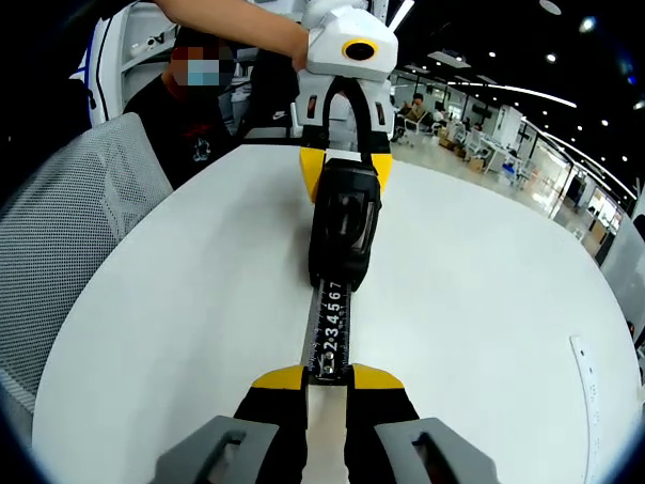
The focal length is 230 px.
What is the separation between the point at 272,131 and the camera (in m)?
0.93

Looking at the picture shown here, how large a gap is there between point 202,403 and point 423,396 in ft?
0.46

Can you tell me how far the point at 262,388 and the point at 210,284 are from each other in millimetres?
120

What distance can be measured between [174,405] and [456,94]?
6.50 m

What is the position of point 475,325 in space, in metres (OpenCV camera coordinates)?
(0.136, 0.073, 0.158)

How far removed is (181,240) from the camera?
0.21 m

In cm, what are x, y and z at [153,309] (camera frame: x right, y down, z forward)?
(-13.8, 5.2, 14.0)

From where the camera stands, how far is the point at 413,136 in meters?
4.26

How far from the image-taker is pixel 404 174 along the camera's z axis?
0.42 metres

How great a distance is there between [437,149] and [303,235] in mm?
5100

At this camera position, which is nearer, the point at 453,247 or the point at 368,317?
the point at 368,317

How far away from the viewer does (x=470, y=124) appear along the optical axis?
14.074 ft

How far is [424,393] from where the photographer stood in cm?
11.4

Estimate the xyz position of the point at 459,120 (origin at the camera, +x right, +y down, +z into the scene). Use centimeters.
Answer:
(330.0, -303.9, 418.8)

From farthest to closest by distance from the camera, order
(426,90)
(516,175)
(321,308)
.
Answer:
(426,90) > (516,175) > (321,308)

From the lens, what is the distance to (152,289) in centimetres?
15.5

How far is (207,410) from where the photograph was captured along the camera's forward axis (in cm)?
9.3

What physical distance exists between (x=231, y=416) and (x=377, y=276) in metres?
0.16

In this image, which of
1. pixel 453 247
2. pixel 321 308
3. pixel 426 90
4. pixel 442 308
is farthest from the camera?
pixel 426 90

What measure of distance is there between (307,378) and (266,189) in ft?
0.88

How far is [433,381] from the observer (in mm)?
120

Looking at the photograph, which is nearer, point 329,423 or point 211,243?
point 329,423

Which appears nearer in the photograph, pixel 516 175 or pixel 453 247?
pixel 453 247
